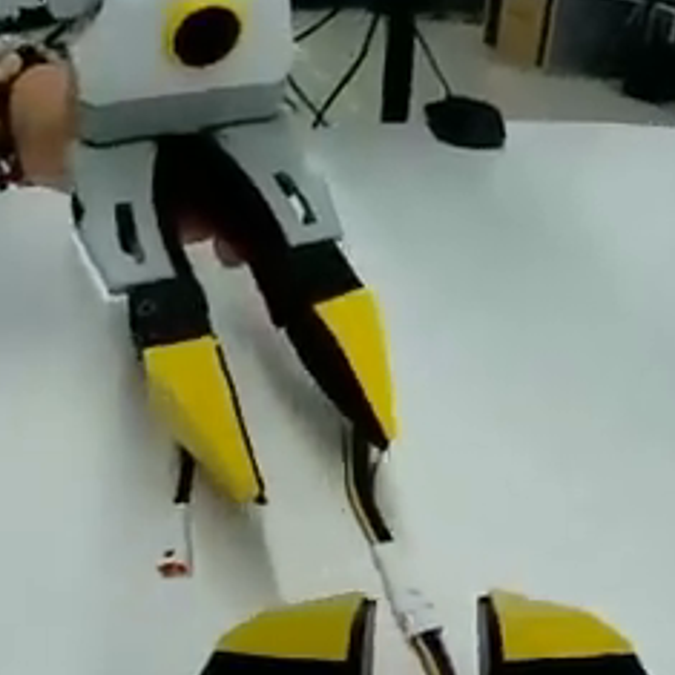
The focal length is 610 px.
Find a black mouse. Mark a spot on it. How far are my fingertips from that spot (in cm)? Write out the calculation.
Where the fingertips would meet: pixel (462, 580), depth ≈ 12.8 cm
Black mouse: pixel (463, 122), depth ≈ 52.6 cm
Ahead = object depth − fingertip depth = 52.6 − 12.8 = 39.8 cm
Right of the fingertips ≈ 3.6 cm
Down from the fingertips ≈ -24.7 cm
Distance = √(ahead² + right² + down²) = √(39.8² + 3.6² + (-24.7)²) = 47.0 cm
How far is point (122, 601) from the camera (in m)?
0.166
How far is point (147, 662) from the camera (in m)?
0.151
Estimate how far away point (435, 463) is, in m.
0.228
